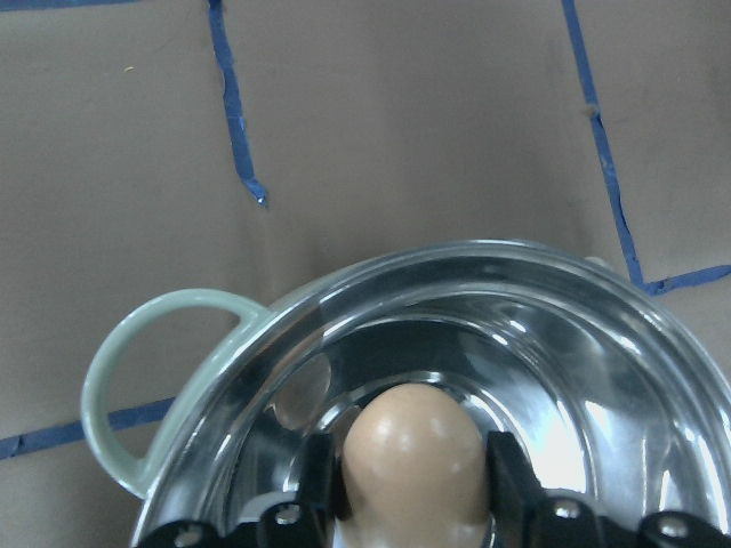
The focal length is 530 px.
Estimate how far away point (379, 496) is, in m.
0.14
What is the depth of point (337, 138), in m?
0.32
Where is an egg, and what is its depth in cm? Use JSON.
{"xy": [415, 474], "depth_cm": 13.6}
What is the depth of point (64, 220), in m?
0.28
